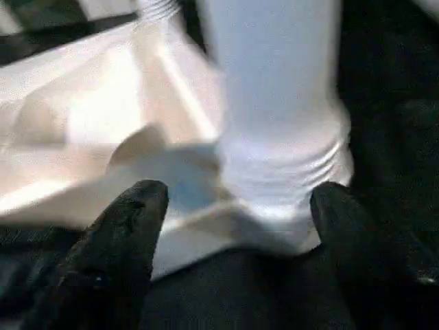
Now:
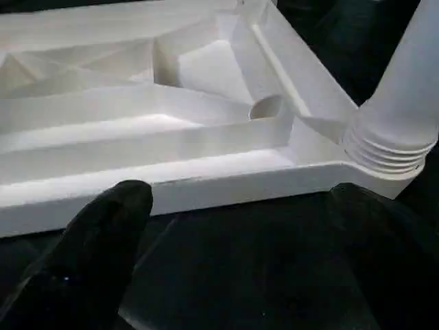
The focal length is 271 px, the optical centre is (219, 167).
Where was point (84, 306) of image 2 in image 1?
on the gripper
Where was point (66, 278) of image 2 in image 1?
on the gripper
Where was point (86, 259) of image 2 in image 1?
on the gripper
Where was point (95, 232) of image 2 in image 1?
on the gripper
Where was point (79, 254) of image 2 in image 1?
on the gripper
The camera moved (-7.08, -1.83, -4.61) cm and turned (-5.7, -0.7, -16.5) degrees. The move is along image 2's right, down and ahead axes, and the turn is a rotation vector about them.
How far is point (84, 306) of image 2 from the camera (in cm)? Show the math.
In image 1: it moves with the camera, so can't triangulate
Estimated depth ≈ 6.3 cm
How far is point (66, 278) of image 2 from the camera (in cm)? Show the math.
In image 1: it moves with the camera, so can't triangulate
Estimated depth ≈ 5.9 cm
